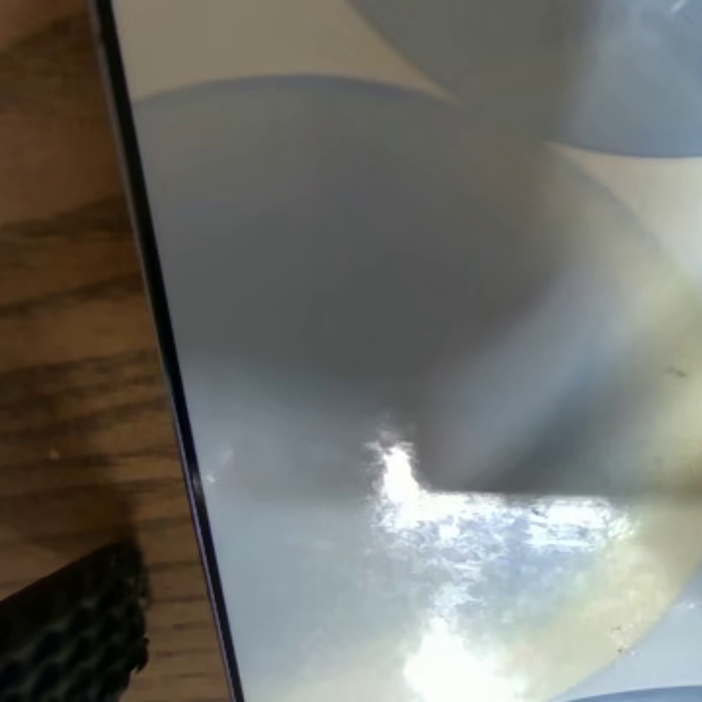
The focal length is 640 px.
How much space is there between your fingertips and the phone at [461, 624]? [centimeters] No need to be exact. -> Approximately 1 centimeter.
